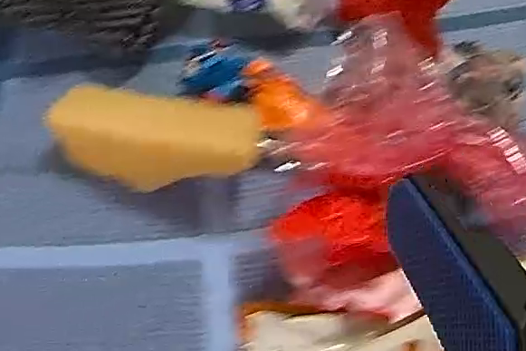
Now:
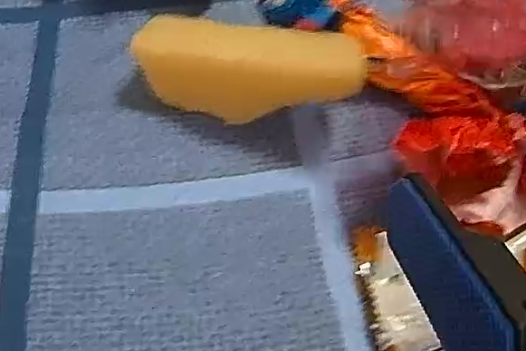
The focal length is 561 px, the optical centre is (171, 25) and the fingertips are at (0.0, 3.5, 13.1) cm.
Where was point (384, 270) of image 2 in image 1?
[259, 348]
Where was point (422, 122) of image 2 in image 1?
[312, 204]
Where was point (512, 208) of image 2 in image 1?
[404, 295]
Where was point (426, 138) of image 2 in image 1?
[311, 221]
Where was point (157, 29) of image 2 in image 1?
[74, 98]
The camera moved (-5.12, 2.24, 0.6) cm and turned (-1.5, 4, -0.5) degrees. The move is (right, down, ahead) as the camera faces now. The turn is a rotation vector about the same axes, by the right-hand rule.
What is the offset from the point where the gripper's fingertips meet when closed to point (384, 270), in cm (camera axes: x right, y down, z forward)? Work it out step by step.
Match in image 1: (259, 348)
Lens distortion: too large to triangulate
Estimated depth ≈ 15.7 cm
Right of the camera ≈ 6.8 cm
Down from the camera ≈ 7.8 cm
From the fingertips = (right, down, depth) - fingertips = (6.8, 7.8, 15.7) - (0.0, 3.5, 13.1) = (6.8, 4.3, 2.6) cm
Is that point where the fingertips would close? no
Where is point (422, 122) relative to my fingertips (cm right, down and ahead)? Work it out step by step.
Match in image 1: (312, 204)
Lens distortion: too large to triangulate
Estimated depth ≈ 16.5 cm
Right of the camera ≈ 8.1 cm
Down from the camera ≈ 3.1 cm
From the fingertips = (right, down, depth) - fingertips = (8.1, 3.1, 16.5) - (0.0, 3.5, 13.1) = (8.1, -0.4, 3.4) cm
Is that point where the fingertips would close? no
